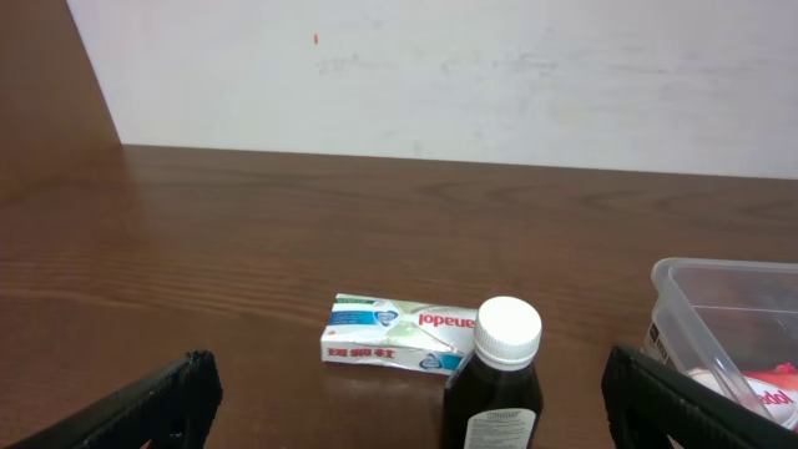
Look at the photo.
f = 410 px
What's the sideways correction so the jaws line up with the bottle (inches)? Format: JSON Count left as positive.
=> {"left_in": -1.7}
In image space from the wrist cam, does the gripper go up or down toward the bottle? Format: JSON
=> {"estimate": "down"}
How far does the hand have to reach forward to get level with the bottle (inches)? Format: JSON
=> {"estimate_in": 2.6}
